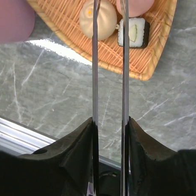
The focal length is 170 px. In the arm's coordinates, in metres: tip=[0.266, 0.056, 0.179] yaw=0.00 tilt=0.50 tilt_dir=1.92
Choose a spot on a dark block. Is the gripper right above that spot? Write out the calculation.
Dark block: pixel (134, 33)
Spot straight below the gripper: (132, 73)
Offset right in the picture ≈ 0.005 m
Offset up in the picture ≈ 0.070 m
Picture right, in the arm's axes = (cos(yaw), sin(yaw)) = (cos(0.00), sin(0.00)) = (1.000, 0.000)
Picture up, in the arm's axes = (-sin(yaw), cos(yaw)) = (0.000, 1.000)
Move = offset right · picture right + offset up · picture up = 0.005 · (1.000, 0.000) + 0.070 · (0.000, 1.000) = (0.005, 0.070) m
Target = tip + move = (0.266, 0.056) + (0.005, 0.070) = (0.271, 0.126) m
Length of the move = √(0.005² + 0.070²) = 0.070 m
Lined up (within 0.02 m)? 0.070 ≥ 0.02, so no
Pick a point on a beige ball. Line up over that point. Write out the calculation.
Beige ball: pixel (105, 19)
Spot straight below the gripper: (132, 73)
Offset right in the picture ≈ -0.035 m
Offset up in the picture ≈ 0.088 m
Picture right, in the arm's axes = (cos(yaw), sin(yaw)) = (cos(0.00), sin(0.00)) = (1.000, 0.000)
Picture up, in the arm's axes = (-sin(yaw), cos(yaw)) = (0.000, 1.000)
Move = offset right · picture right + offset up · picture up = -0.035 · (1.000, 0.000) + 0.088 · (0.000, 1.000) = (-0.035, 0.088) m
Target = tip + move = (0.266, 0.056) + (-0.035, 0.088) = (0.231, 0.144) m
Length of the move = √((-0.035)² + 0.088²) = 0.095 m
Lined up already (within 0.02 m)? 0.095 ≥ 0.02, so no
